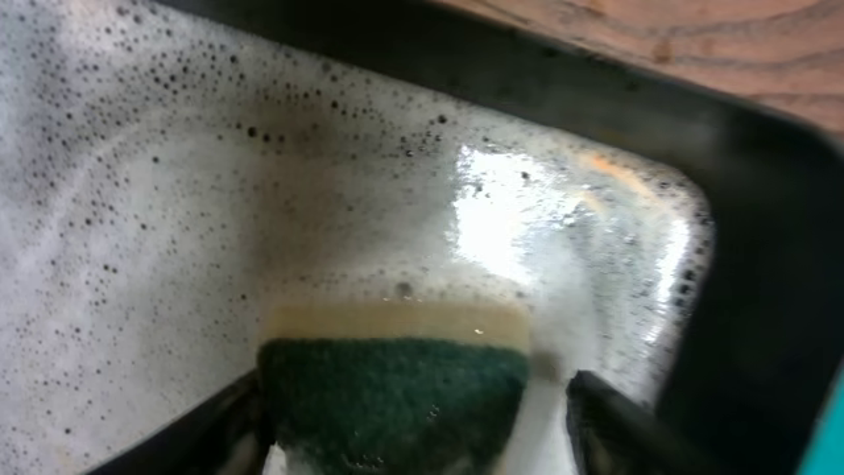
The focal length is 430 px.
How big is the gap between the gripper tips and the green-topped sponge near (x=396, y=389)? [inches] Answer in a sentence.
From the end effector fingertips to the green-topped sponge near (x=396, y=389) it is 0.4 inches.
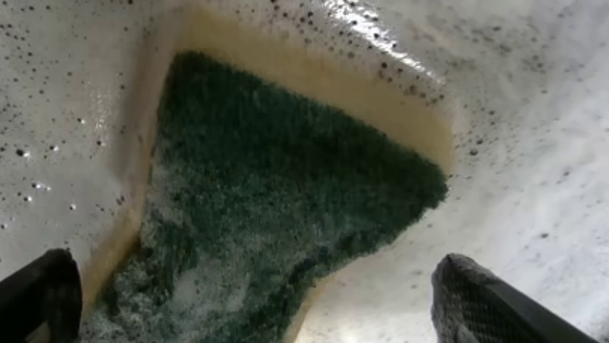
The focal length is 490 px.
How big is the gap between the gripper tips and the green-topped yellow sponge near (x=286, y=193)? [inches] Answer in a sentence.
From the end effector fingertips to the green-topped yellow sponge near (x=286, y=193) it is 0.7 inches.
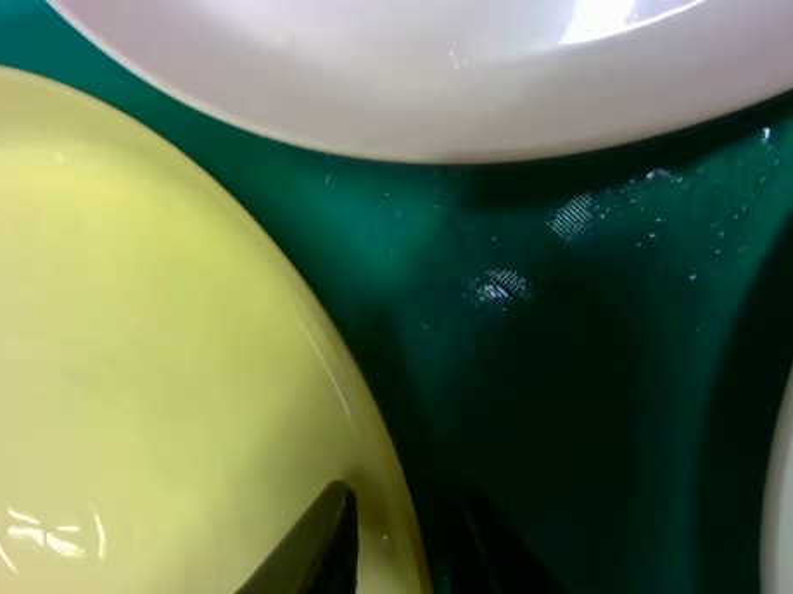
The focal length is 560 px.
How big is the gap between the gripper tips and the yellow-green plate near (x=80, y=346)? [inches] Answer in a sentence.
From the end effector fingertips to the yellow-green plate near (x=80, y=346) it is 2.9 inches.
